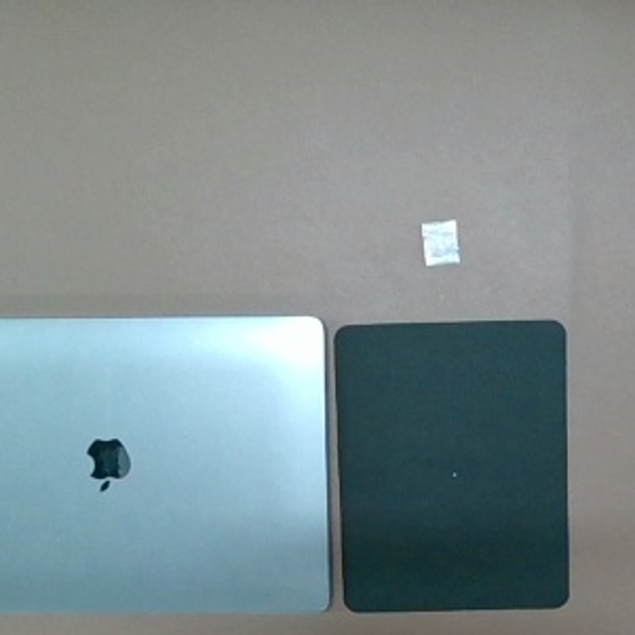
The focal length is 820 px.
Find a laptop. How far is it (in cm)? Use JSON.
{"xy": [100, 465], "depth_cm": 57.4}
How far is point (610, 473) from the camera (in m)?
0.58
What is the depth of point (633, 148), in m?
0.56
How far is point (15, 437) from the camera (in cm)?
57.3
